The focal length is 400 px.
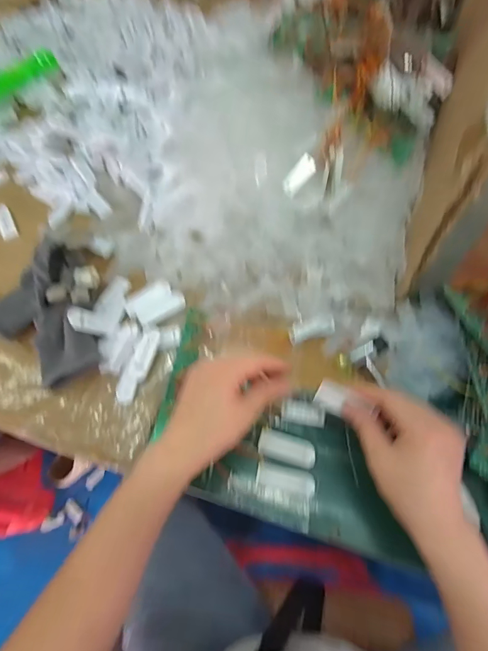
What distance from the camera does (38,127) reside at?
62.4 cm

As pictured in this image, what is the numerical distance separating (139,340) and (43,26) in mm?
765

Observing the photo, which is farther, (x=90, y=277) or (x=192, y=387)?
(x=90, y=277)

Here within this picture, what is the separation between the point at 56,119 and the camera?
638mm

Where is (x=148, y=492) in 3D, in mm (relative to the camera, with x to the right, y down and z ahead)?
(-78, 136, 323)

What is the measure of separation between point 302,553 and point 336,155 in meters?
0.910

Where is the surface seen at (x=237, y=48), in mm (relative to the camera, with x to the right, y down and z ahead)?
(-11, -459, 660)

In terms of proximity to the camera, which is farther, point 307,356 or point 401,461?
point 307,356

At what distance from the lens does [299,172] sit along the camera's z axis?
1.615 ft

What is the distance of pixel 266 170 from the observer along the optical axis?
51.3cm

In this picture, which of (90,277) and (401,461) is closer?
(401,461)

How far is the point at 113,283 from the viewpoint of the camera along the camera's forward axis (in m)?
0.495

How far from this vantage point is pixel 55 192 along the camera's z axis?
1.890ft

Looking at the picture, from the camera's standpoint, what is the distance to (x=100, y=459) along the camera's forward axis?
0.428 m

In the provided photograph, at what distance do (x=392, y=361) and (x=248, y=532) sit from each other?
77.7 centimetres

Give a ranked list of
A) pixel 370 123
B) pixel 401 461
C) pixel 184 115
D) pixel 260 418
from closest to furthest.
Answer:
pixel 401 461 → pixel 260 418 → pixel 370 123 → pixel 184 115

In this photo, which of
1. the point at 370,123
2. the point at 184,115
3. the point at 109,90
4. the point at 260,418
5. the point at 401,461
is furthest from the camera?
the point at 109,90

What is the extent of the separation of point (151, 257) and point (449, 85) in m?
0.414

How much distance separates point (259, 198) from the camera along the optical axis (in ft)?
1.663

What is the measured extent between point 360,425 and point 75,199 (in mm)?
491

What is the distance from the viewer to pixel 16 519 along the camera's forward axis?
3.163ft

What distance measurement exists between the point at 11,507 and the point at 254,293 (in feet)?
2.865

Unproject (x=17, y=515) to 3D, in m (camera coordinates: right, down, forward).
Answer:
(-0.549, 0.460, 0.965)
